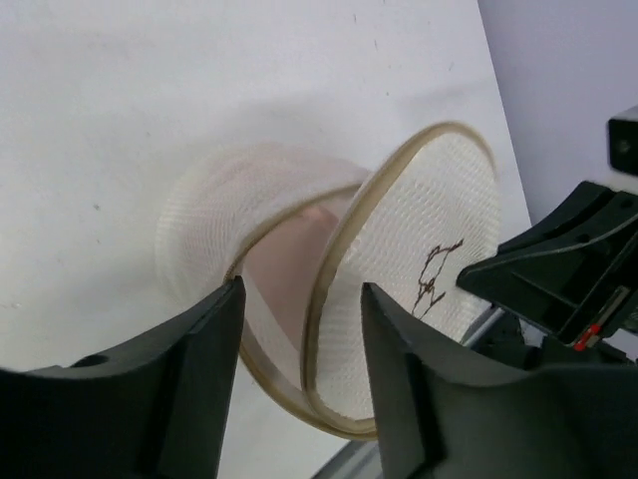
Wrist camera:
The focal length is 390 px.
Of the surface at (274, 417) and the surface at (75, 175), the one sitting further away is the surface at (274, 417).
From the lens, the surface at (323, 38) is about 39.6 cm away.
The depth of the surface at (187, 70) is 30.7 cm.
From the lens, the surface at (125, 426) is about 5.8 cm away.
The distance between the lens and the surface at (294, 107) is 36.8 cm.
